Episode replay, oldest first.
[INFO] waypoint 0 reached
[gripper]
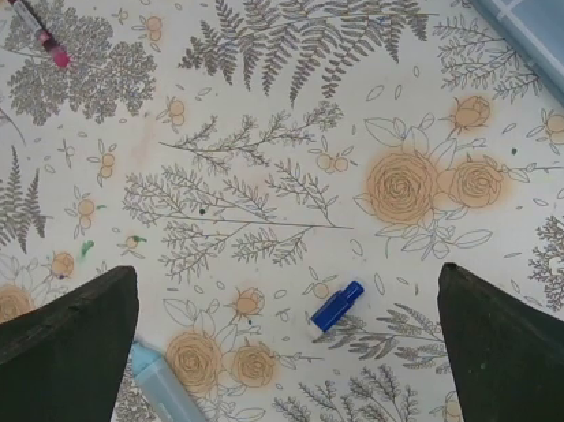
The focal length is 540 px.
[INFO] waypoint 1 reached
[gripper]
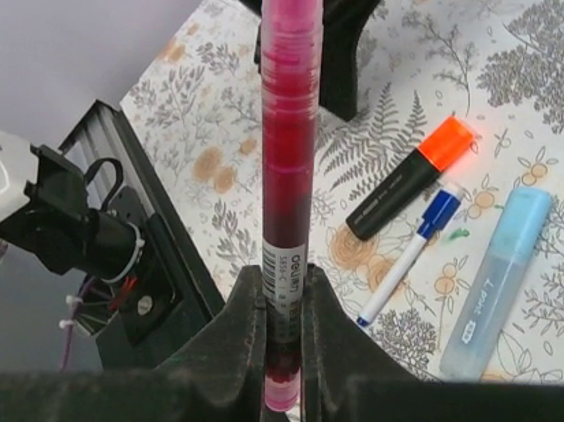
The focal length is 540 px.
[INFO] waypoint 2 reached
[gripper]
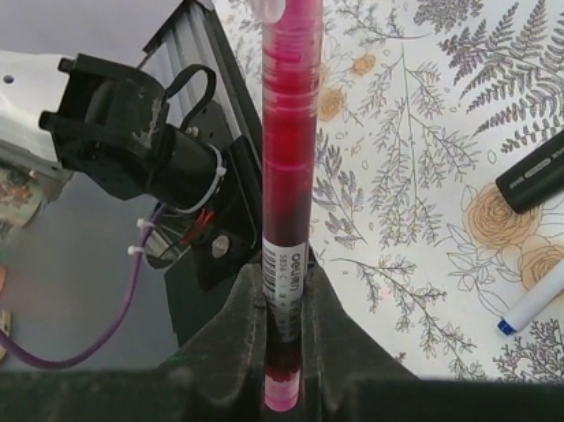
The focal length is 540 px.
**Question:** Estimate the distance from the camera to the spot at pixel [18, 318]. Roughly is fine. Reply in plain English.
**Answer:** I'd estimate 68 cm.

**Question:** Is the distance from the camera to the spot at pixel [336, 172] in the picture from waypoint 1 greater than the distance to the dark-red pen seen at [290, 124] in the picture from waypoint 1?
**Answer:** Yep

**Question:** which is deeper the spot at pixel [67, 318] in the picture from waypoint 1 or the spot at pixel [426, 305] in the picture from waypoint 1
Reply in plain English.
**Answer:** I'd go with the spot at pixel [67, 318] in the picture from waypoint 1.

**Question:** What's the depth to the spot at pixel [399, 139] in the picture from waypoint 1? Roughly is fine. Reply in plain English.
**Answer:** About 40 cm.

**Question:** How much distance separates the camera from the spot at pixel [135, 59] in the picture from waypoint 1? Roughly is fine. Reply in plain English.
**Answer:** The depth is 76 cm.

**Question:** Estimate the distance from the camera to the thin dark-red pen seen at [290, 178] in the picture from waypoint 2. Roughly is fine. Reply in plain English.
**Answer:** The camera is 10 cm from the thin dark-red pen seen at [290, 178] in the picture from waypoint 2.

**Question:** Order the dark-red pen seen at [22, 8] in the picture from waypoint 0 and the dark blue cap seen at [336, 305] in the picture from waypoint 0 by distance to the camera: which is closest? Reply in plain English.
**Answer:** The dark blue cap, by the look of it.

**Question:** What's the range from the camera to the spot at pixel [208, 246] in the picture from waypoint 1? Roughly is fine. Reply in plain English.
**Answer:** That's 49 cm.

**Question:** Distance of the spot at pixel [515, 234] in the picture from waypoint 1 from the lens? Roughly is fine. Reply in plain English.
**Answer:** About 30 cm.

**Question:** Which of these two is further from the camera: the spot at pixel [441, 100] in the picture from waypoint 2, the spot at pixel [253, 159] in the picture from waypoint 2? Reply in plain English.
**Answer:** Probably the spot at pixel [253, 159] in the picture from waypoint 2.

